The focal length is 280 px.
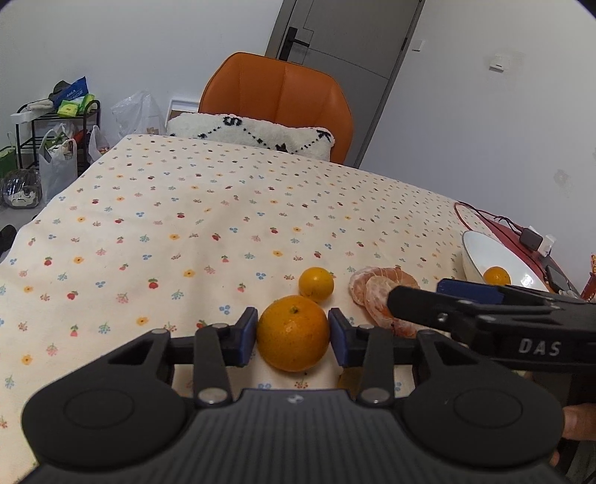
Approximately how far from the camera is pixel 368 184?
0.439m

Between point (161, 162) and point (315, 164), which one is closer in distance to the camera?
point (161, 162)

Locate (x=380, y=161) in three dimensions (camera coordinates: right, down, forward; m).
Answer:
(0.575, -0.585, 1.732)

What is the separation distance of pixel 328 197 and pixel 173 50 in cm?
159.5

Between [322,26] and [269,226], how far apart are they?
5.569 ft

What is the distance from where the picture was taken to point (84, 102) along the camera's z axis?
111.4 cm

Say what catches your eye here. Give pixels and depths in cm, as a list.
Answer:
- fleecy cushion [253, 133]: 66.5 cm
- grey door [335, 48]: 139.2 cm
- orange chair [275, 89]: 75.6 cm
- floral-clothed tabletop [186, 208]: 24.1 cm
- black rack [79, 117]: 110.8 cm

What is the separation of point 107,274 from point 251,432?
15.9 centimetres

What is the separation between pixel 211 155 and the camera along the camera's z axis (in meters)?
0.352

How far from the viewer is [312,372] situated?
15.2 centimetres

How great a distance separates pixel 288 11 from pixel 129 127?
3.742 ft

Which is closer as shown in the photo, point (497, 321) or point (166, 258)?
point (497, 321)

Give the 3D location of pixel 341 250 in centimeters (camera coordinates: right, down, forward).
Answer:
(4.5, 0.2, 26.0)

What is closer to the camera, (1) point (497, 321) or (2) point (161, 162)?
(1) point (497, 321)

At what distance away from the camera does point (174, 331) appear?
14.2 cm

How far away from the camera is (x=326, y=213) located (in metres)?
0.312

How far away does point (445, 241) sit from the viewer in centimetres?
36.1

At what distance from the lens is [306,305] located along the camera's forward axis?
141 millimetres
